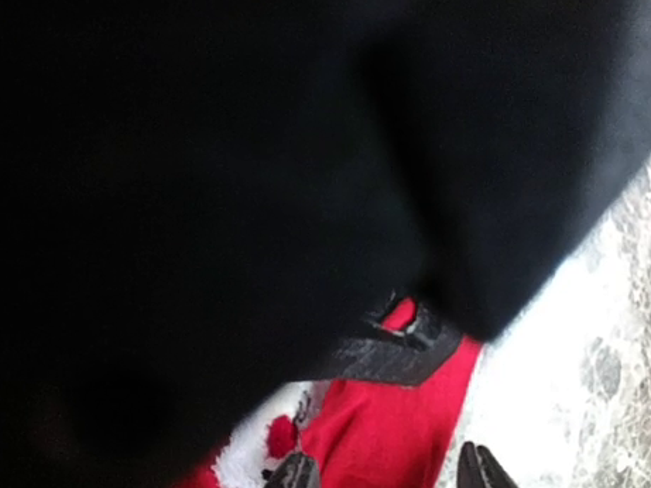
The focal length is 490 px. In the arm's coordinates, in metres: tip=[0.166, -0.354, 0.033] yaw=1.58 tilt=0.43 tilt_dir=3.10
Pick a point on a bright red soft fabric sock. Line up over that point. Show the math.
Bright red soft fabric sock: at (379, 439)
Going straight down, the gripper lands at: (383, 425)
Offset right in the picture ≈ -0.001 m
Offset up in the picture ≈ -0.005 m
Picture right, in the arm's axes = (cos(yaw), sin(yaw)) = (cos(1.58), sin(1.58)) = (-0.009, 1.000)
Picture up, in the arm's axes = (-sin(yaw), cos(yaw)) = (-1.000, -0.009)
Move = offset right · picture right + offset up · picture up = -0.001 · (-0.009, 1.000) + (-0.005) · (-1.000, -0.009) = (0.005, -0.001) m
Target = tip + move = (0.166, -0.354) + (0.005, -0.001) = (0.171, -0.355) m
Distance to move = √(0.005² + (-0.001)²) = 0.005 m
Lined up already (within 0.02 m)? 0.005 < 0.02, so yes
